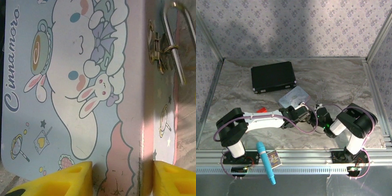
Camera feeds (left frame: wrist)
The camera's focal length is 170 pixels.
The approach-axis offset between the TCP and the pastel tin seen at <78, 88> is 2.5 centimetres.
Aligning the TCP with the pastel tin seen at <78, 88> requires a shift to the left.
